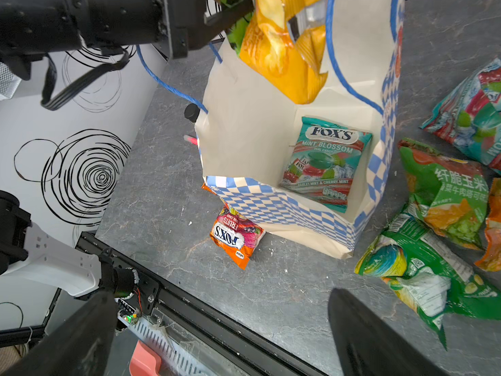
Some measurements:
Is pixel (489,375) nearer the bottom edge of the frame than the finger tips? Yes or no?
Yes

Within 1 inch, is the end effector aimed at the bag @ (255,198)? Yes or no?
No

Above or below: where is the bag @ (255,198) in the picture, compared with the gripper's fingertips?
Above

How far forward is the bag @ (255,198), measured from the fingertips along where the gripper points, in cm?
15.5 centimetres

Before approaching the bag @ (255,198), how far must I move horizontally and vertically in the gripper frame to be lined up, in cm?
Right 4.1 centimetres, down 5.5 centimetres

